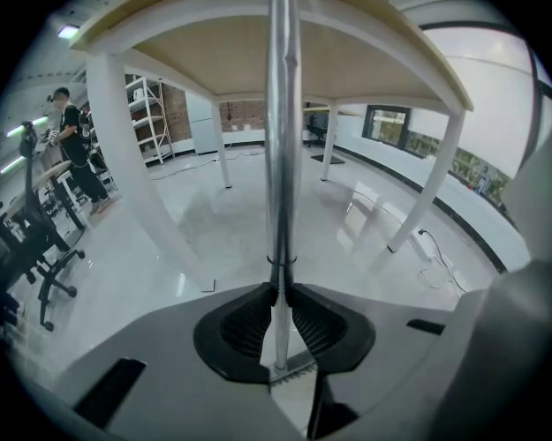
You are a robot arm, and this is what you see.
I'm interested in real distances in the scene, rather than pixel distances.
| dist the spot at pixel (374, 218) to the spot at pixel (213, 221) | 1001 millimeters |
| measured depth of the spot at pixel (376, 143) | 1596 millimeters |
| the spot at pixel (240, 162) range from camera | 1587 millimeters |
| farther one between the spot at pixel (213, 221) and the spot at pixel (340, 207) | the spot at pixel (340, 207) |
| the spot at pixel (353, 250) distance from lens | 576 millimeters |
